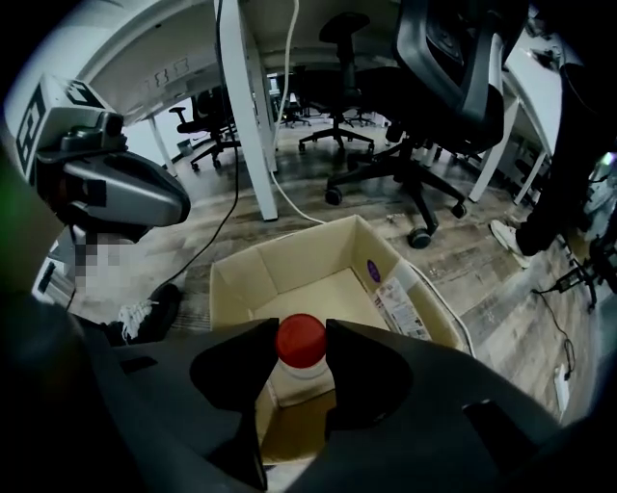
Say the depth of the surface at 330,162. Give it in metres.
~0.889 meters
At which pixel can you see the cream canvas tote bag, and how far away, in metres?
Not in the image
Give the pixel coordinates of the bottle.
301,380
